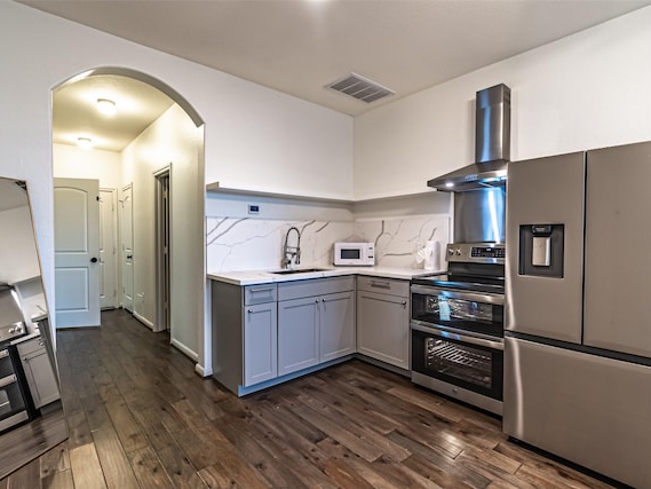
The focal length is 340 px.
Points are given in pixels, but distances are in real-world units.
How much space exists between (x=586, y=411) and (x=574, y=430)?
13 cm

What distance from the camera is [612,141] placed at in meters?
2.47

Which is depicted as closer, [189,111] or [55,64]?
[55,64]

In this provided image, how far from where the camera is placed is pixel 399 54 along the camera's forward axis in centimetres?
284

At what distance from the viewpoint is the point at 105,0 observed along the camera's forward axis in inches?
84.7

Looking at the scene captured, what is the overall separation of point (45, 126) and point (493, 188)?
3425 millimetres

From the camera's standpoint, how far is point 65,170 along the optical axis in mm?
5580

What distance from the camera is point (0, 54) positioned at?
82.6 inches

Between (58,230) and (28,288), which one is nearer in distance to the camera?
(28,288)

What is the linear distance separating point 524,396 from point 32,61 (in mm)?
3790

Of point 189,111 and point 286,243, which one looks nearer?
point 189,111

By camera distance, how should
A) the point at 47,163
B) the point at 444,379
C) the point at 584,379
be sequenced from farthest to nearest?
the point at 444,379, the point at 47,163, the point at 584,379

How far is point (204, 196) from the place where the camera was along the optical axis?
3.08 metres

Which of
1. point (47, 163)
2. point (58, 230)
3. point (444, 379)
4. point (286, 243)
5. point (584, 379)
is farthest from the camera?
point (58, 230)

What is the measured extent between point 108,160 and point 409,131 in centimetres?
522

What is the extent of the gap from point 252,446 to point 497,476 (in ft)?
4.55

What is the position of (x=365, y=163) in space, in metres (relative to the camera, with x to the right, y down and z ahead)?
(0.49, -0.99, 4.23)

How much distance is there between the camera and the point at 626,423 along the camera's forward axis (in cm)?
178

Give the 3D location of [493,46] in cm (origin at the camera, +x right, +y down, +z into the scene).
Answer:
(133, -157, 276)

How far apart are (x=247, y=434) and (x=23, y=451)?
4.12 feet

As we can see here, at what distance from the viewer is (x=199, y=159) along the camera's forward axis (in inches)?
126

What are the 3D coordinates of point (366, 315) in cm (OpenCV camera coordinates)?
(40, 69, 337)

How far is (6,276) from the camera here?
2.05 metres
